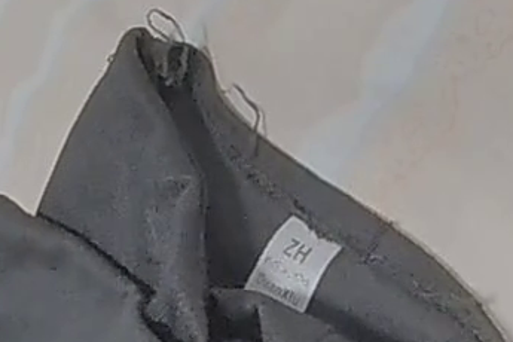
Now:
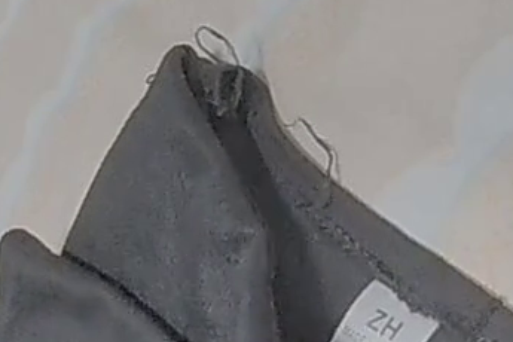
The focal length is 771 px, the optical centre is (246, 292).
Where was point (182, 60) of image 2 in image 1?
[136, 39]
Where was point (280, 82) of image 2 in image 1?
[220, 56]
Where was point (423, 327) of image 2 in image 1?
[327, 251]
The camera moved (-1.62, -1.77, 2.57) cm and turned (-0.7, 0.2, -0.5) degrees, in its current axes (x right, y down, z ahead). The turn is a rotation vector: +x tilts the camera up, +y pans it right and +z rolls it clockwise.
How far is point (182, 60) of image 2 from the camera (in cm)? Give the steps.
In image 1: (136, 39)
Lens distortion: too large to triangulate
Depth by eye ≈ 20.0 cm
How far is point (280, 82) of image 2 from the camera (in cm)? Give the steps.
In image 1: (220, 56)
Lens distortion: small
Corrected for the turn = (220, 56) rotated by (0.7, -0.2, 0.5) degrees = (219, 45)
Parallax in x = 219 − 280 = -61 px
Pixels from centre = 219 − 246 = -27 px
Depth = (focal length × move right − pixels from centre × move ahead) ÷ parallax = (771 × (-1.62) − (-27) × 2.57) ÷ (-61) = (-1249.02 − (-69.39)) ÷ (-61) = -1179.63 ÷ (-61) = 19.3 cm
